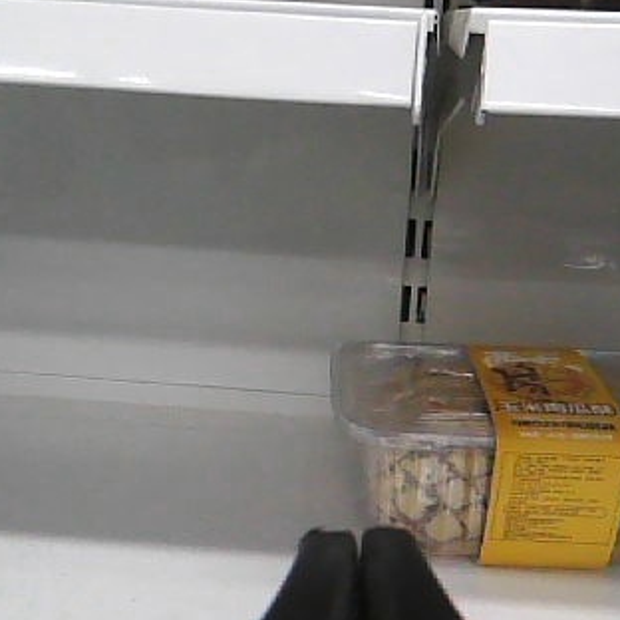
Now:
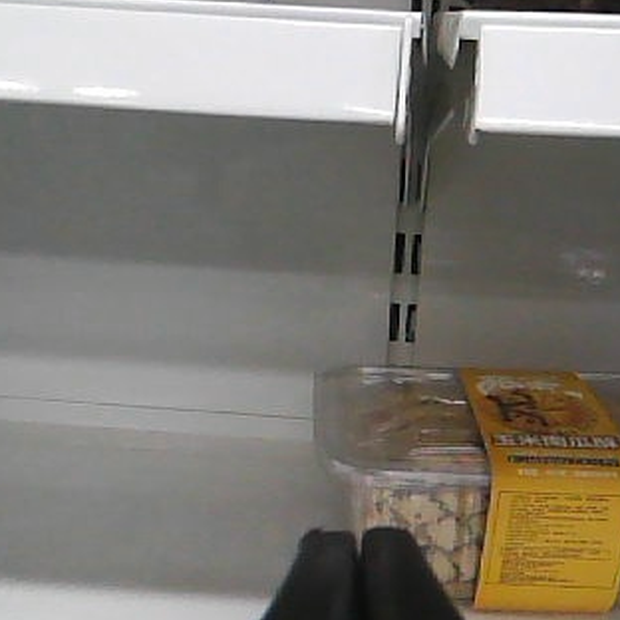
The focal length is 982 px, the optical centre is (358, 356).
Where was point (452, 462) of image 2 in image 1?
[460, 425]
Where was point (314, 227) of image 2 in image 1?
[331, 213]
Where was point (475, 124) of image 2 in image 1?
[483, 106]
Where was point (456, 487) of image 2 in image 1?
[463, 449]
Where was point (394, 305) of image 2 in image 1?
[406, 287]
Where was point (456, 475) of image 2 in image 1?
[463, 438]
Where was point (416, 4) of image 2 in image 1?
[428, 3]
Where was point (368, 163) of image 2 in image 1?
[382, 153]
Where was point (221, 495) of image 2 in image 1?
[243, 464]
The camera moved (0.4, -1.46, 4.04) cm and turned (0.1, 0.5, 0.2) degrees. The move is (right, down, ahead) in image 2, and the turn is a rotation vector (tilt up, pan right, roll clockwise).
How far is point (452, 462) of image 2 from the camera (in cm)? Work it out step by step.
Match in image 1: (460, 425)
Lens distortion: small
Without the rotation = (460, 425) rotated by (-0.1, -0.5, -0.2) degrees = (452, 426)
Disparity in y = 426 - 462 = -36 px
Pixels from centre = 426 - 356 = 70 px
Depth = (focal length * move down - pixels from centre * move ahead) / disparity = (982 * (-1.46) - 70 * 4.04) / (-36) = (-1433.72 - 282.8) / (-36) = -1716.52 / (-36) = 47.7 cm
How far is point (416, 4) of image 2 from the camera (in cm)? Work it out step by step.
Match in image 1: (428, 3)
Lens distortion: small
Without the rotation = (428, 3) rotated by (-0.1, -0.5, -0.2) degrees = (418, 5)
Disparity in x = 418 - 416 = 2 px, too small to triangulate
Depth ≈ 60.6 cm
